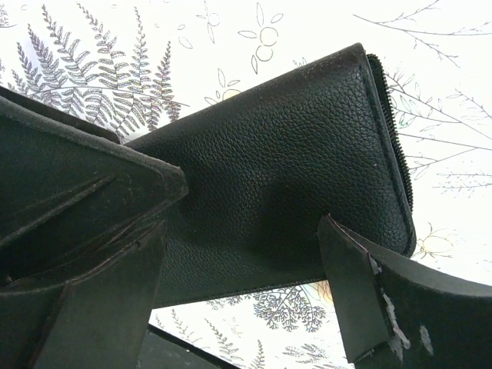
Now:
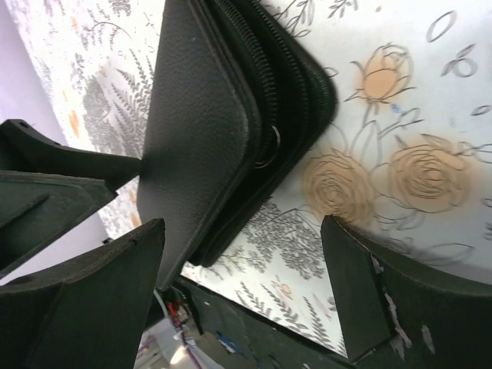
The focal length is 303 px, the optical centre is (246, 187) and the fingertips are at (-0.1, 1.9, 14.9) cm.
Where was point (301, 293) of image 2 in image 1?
[257, 336]
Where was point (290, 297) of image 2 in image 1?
[240, 336]
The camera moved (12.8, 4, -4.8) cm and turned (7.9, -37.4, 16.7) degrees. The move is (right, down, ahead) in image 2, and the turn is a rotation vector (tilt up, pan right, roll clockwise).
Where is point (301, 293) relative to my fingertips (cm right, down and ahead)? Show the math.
Same point in image 1: (257, 336)
Lens distortion: small
Corrected for the turn = (257, 336) rotated by (-7.9, 37.4, -16.7) degrees = (592, 413)
Disparity in x = 592 − 301 = 291 px
Pixels from centre = 592 − 246 = 346 px
Depth = (focal length × move right − pixels from centre × move ahead) / disparity = (303 × 12.8 − 346 × (-4.8)) / 291 = (3878.4 − (-1660.8)) / 291 = 5539.2 / 291 = 19.0 cm
Right of the camera = (x − centre x) × depth / focal length = (301 − 246) × 19.0 / 303 = 3.4 cm
Down from the camera = (y − centre y) × depth / focal length = (293 − 187) × 19.0 / 303 = 6.6 cm
Offset = (right, down, depth) − fingertips = (3.4, 6.6, 19.0) − (-0.1, 1.9, 14.9) = (3.5, 4.7, 4.1) cm
Would closing now pinch that exact spot? no
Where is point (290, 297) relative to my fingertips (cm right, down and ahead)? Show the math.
Same point in image 1: (240, 336)
Lens distortion: small
Corrected for the turn = (240, 336) rotated by (-7.9, 37.4, -16.7) degrees = (557, 410)
Disparity in x = 557 − 290 = 267 px
Pixels from centre = 557 − 246 = 311 px
Depth = (focal length × move right − pixels from centre × move ahead) / disparity = (303 × 12.8 − 311 × (-4.8)) / 267 = (3878.4 − (-1492.8)) / 267 = 5371.2 / 267 = 20.1 cm
Right of the camera = (x − centre x) × depth / focal length = (290 − 246) × 20.1 / 303 = 2.9 cm
Down from the camera = (y − centre y) × depth / focal length = (297 − 187) × 20.1 / 303 = 7.3 cm
Offset = (right, down, depth) − fingertips = (2.9, 7.3, 20.1) − (-0.1, 1.9, 14.9) = (3.0, 5.4, 5.2) cm
Would closing now pinch that exact spot? no
